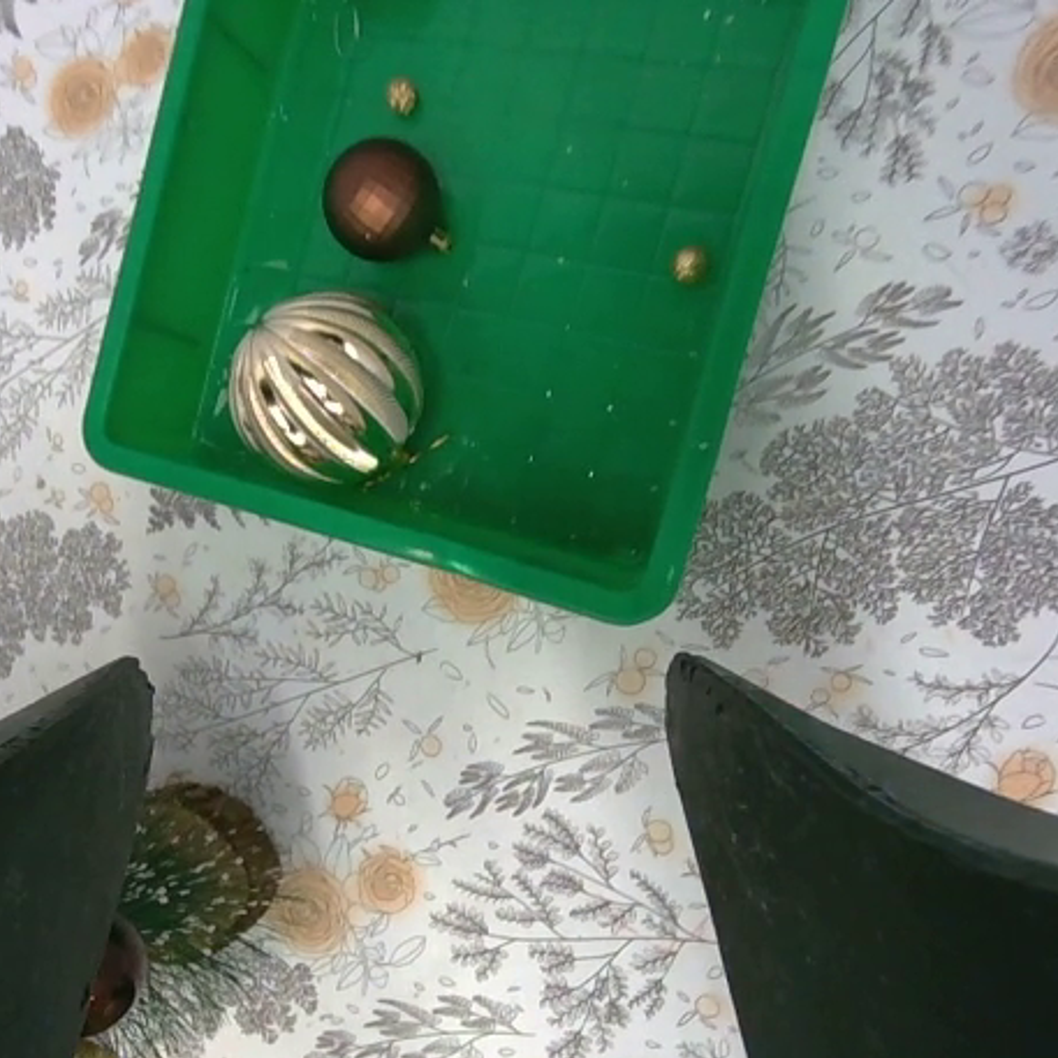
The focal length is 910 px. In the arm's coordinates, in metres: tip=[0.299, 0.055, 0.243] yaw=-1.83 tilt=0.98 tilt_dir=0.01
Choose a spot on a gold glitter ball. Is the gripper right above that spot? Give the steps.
Gold glitter ball: pixel (401, 93)
Where the gripper would land: (621, 641)
Gap right in the image ≈ -0.083 m
Gap up in the image ≈ 0.232 m
Image right, in the arm's axes = (cos(yaw), sin(yaw)) = (cos(-1.83), sin(-1.83)) = (-0.256, -0.967)
Image up, in the arm's axes = (-sin(yaw), cos(yaw)) = (0.967, -0.256)
Move = gap right × image right + gap up × image up = -0.083 × (-0.256, -0.967) + 0.232 × (0.967, -0.256) = (0.246, 0.021) m
New position = tip + move = (0.299, 0.055) + (0.246, 0.021) = (0.545, 0.076) m
Length of the move = √(0.246² + 0.021²) = 0.247 m
Lined up (within 0.02 m)? 0.247 ≥ 0.02, so no
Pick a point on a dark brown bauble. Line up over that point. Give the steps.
Dark brown bauble: pixel (383, 190)
Where the gripper would land: (621, 641)
Gap right in the image ≈ -0.079 m
Gap up in the image ≈ 0.176 m
Image right, in the arm's axes = (cos(yaw), sin(yaw)) = (cos(-1.83), sin(-1.83)) = (-0.256, -0.967)
Image up, in the arm's axes = (-sin(yaw), cos(yaw)) = (0.967, -0.256)
Move = gap right × image right + gap up × image up = -0.079 × (-0.256, -0.967) + 0.176 × (0.967, -0.256) = (0.190, 0.031) m
New position = tip + move = (0.299, 0.055) + (0.190, 0.031) = (0.489, 0.086) m
Length of the move = √(0.190² + 0.031²) = 0.193 m
Lined up already (within 0.02 m)? 0.193 ≥ 0.02, so no
